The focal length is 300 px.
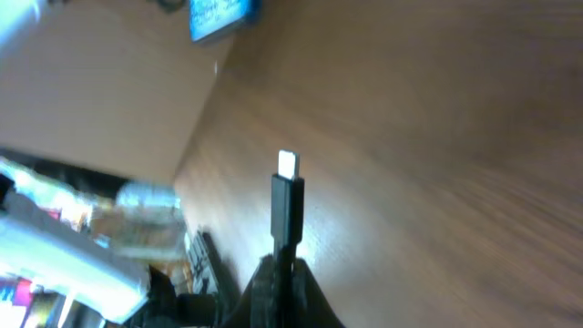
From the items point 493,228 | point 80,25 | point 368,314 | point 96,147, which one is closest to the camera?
point 493,228

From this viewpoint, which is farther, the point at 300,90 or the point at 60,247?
the point at 300,90

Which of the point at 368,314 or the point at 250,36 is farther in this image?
the point at 250,36

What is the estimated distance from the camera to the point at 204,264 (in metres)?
0.570

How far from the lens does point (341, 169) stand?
394mm

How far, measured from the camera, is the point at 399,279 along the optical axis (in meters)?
0.292

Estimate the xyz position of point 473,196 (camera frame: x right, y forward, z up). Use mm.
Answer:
(165, 262, -30)

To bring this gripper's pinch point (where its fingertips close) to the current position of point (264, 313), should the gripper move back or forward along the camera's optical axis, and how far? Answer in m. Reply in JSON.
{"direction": "back", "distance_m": 0.036}

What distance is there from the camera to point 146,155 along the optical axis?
865 millimetres

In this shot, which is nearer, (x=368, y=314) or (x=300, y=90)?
(x=368, y=314)

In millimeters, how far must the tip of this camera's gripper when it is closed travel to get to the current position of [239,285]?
448

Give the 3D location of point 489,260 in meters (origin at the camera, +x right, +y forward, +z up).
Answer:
(0.164, 0.239, -0.079)

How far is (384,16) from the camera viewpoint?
0.411m

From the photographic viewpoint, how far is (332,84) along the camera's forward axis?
0.458 meters

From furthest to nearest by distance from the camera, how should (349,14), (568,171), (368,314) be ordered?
(349,14) → (368,314) → (568,171)

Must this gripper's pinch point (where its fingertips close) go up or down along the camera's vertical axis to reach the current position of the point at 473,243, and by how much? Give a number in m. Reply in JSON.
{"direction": "down", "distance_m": 0.035}

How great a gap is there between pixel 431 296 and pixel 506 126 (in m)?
0.166

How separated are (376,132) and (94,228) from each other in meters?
2.582

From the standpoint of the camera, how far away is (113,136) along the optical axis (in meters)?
0.799

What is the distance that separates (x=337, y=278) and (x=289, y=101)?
0.318 metres

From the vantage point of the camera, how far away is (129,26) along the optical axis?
71.4 cm

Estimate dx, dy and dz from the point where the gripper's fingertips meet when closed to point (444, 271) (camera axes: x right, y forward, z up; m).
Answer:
(0.140, 0.168, -0.062)

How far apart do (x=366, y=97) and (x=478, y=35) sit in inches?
5.45

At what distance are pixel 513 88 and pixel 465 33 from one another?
0.290 feet

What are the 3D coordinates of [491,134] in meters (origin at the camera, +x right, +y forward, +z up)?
(0.183, 0.264, 0.026)

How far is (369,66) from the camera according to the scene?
40.7cm

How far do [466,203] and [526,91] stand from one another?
4.28 inches
